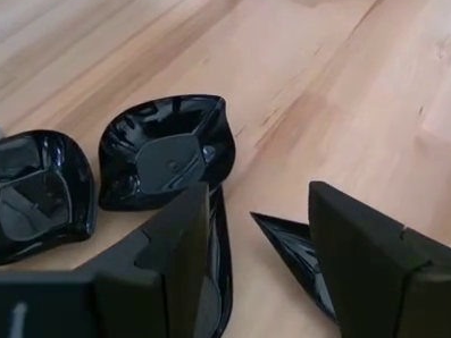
Prompt: How far ahead along the tool axis is the glossy black teardrop plate at (18, 200) from the TCP in centimeters? Number only.
Response: 10.6

Prompt: Which way, and how far, should the hand shift sideways to be centered on the glossy black teardrop plate at (18, 200) in centimeters? Number only. Count left as positive.
Response: 14.2

